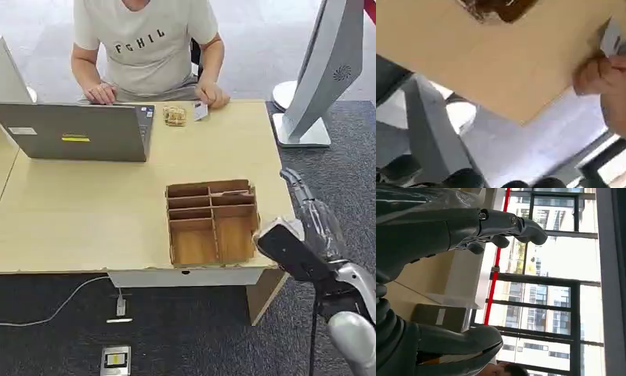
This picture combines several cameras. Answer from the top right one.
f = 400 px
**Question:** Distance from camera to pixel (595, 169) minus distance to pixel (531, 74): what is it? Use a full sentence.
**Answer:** The front-to-back separation from pixel (531, 74) back to pixel (595, 169) is 319.9 cm.

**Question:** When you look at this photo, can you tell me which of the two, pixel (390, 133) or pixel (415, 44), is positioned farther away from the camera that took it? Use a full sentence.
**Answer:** Given pixel (390, 133) and pixel (415, 44), the farther one from the lens is pixel (390, 133).

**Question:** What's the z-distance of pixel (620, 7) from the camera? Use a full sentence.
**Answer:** In camera coordinates, pixel (620, 7) has a depth of 66.5 cm.

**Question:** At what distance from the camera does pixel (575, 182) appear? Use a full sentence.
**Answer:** The camera's distance to pixel (575, 182) comes out to 389.2 cm.

